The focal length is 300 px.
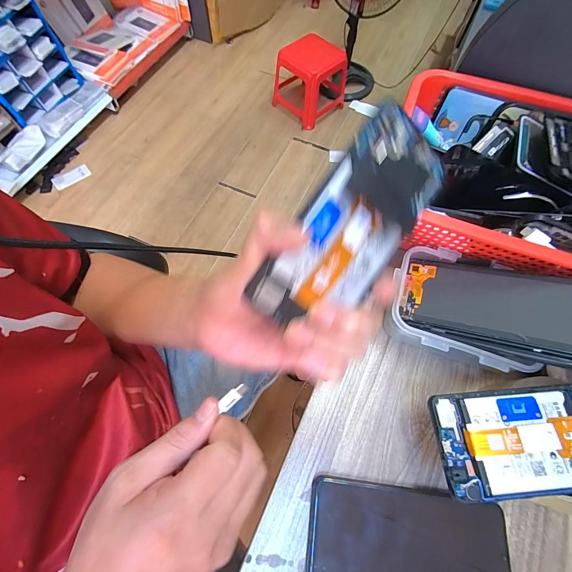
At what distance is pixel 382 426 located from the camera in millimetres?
287

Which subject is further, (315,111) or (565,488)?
(315,111)

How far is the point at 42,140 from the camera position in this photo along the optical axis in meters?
1.25

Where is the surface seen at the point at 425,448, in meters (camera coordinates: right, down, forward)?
(0.130, 0.152, 0.280)

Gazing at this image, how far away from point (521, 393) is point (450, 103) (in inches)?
12.64

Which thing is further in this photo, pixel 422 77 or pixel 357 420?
pixel 422 77

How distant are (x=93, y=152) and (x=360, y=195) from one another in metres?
1.64

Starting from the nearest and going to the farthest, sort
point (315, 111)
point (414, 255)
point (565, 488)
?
point (565, 488), point (414, 255), point (315, 111)

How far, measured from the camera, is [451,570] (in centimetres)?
23.8

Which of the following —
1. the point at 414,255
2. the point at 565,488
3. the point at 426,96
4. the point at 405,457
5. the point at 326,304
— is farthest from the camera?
the point at 426,96

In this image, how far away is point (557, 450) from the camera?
0.23 meters

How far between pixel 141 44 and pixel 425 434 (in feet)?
6.74

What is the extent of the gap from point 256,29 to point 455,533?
91.94 inches

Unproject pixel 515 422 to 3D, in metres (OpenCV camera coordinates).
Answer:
(0.181, 0.108, 0.237)

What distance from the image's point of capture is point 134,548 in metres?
0.16

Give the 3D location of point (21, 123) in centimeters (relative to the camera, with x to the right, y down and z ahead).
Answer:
(-106.2, -65.2, 120.3)

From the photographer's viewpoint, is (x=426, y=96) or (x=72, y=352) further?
(x=426, y=96)

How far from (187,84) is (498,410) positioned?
1984mm

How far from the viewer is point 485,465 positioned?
226 millimetres

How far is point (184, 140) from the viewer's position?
1.51 metres

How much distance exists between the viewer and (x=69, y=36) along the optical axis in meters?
1.43

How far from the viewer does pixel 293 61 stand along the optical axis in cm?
127.8

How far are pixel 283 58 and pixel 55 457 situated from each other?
1.57 meters
